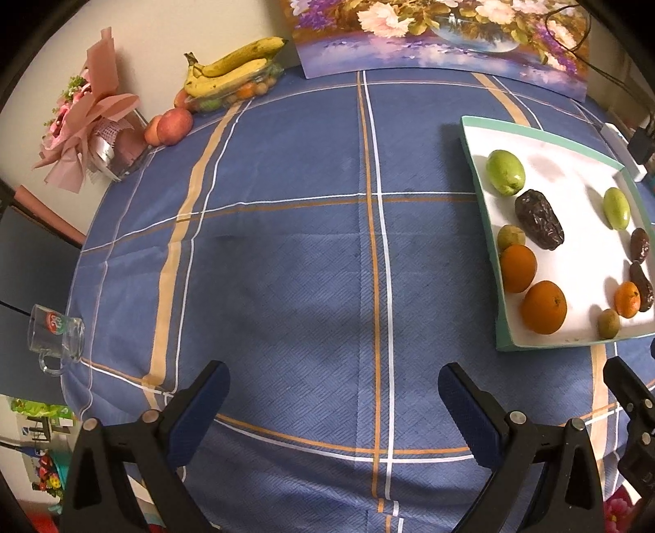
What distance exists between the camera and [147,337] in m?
0.226

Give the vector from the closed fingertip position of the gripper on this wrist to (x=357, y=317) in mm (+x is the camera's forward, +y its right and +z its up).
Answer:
(55, 20, 13)

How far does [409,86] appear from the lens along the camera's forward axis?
26.2 centimetres

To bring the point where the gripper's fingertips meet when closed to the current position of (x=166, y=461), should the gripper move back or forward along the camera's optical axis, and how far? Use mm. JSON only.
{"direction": "back", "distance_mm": 86}

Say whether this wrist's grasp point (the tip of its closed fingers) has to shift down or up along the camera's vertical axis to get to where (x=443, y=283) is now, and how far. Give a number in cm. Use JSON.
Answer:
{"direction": "up", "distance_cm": 3.8}

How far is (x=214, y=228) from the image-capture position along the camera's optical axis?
0.248 meters

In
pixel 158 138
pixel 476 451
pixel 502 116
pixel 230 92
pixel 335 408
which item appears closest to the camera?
pixel 476 451

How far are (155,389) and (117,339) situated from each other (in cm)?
11.4

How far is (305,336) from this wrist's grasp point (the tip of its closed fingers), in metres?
0.062

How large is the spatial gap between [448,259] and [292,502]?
229mm

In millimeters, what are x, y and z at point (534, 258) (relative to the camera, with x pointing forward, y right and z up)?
(135, 145, 21)

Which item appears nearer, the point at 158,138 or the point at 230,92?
the point at 230,92

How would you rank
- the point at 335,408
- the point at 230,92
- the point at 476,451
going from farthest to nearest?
the point at 230,92, the point at 335,408, the point at 476,451

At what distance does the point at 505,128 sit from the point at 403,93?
5.81 inches

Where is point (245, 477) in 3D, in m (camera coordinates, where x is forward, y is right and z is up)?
(0.155, -0.071, -0.156)

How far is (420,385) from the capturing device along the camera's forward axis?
15.8 cm

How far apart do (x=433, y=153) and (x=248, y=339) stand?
251 millimetres

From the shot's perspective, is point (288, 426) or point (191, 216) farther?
point (191, 216)

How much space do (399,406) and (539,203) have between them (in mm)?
197

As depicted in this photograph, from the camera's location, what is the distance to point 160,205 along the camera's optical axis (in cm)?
29.4

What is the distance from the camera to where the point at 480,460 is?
0.061m

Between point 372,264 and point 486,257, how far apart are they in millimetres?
96

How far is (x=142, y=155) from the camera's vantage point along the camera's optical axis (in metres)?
0.383

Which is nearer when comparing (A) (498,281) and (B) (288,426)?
(A) (498,281)

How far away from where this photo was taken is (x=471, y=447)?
0.068 meters

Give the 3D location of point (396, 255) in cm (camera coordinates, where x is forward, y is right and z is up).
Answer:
(19.4, 5.2, 2.6)

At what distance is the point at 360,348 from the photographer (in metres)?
0.177
